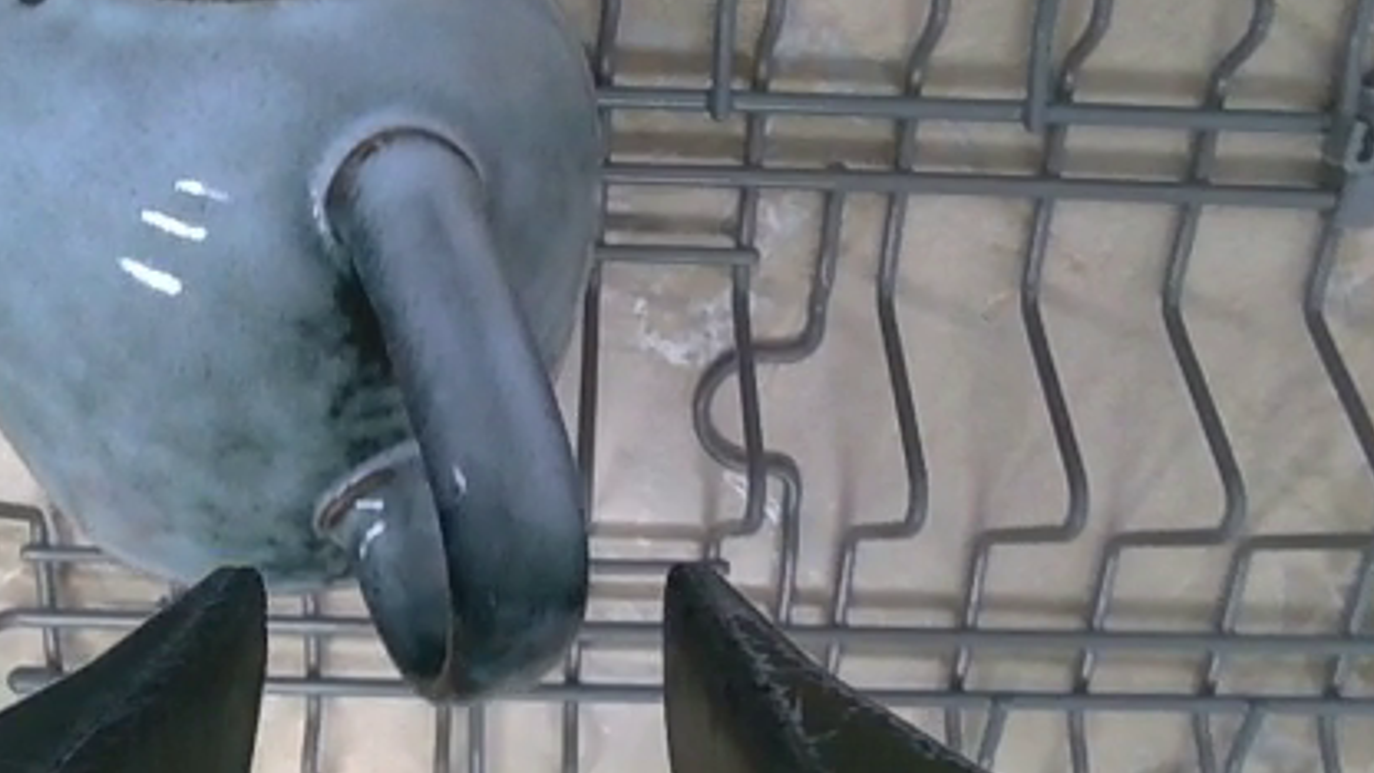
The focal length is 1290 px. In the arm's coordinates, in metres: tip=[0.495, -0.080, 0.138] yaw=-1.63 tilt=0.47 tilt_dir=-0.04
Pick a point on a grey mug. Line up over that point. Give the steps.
Grey mug: pixel (143, 265)
Where the gripper would land: (463, 590)
Offset right in the picture ≈ -0.036 m
Offset up in the picture ≈ 0.035 m
Picture right, in the arm's axes = (cos(yaw), sin(yaw)) = (cos(-1.63), sin(-1.63)) = (-0.059, -0.998)
Picture up, in the arm's axes = (-sin(yaw), cos(yaw)) = (0.998, -0.059)
Move = offset right × picture right + offset up × picture up = -0.036 × (-0.059, -0.998) + 0.035 × (0.998, -0.059) = (0.037, 0.034) m
Target = tip + move = (0.495, -0.080) + (0.037, 0.034) = (0.532, -0.046) m
Length of the move = √(0.037² + 0.034²) = 0.050 m
Lined up already (within 0.02 m)? 0.050 ≥ 0.02, so no
